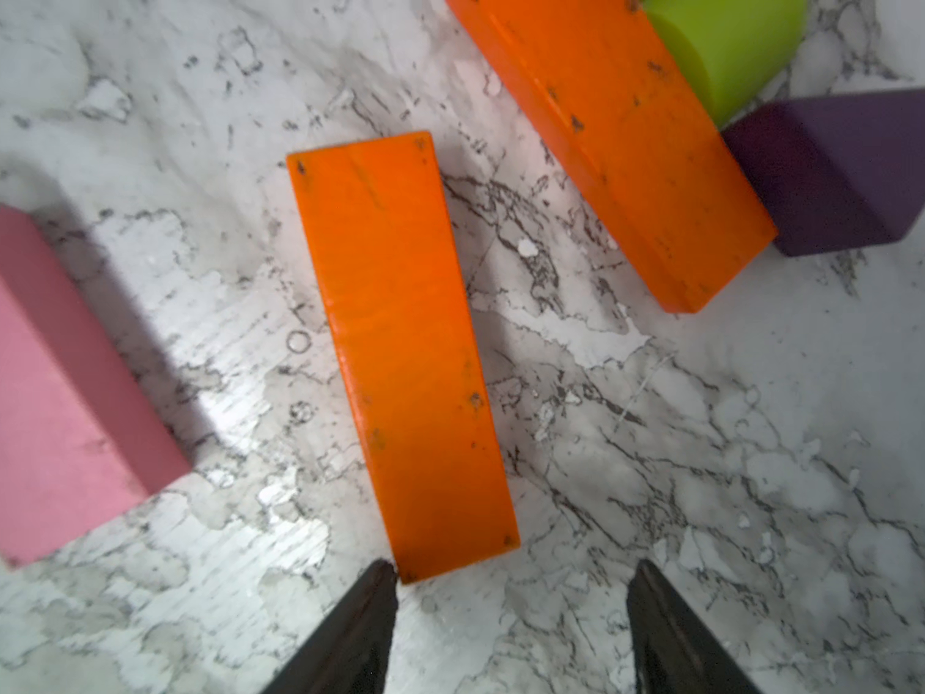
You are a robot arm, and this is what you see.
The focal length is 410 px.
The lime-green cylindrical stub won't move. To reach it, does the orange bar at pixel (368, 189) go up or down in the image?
up
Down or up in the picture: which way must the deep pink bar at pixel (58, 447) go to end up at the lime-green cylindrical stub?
up
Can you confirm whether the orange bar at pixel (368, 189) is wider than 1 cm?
yes
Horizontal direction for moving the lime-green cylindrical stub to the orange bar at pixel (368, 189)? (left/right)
left
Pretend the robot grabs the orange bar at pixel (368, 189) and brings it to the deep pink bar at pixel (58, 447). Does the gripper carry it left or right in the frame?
left
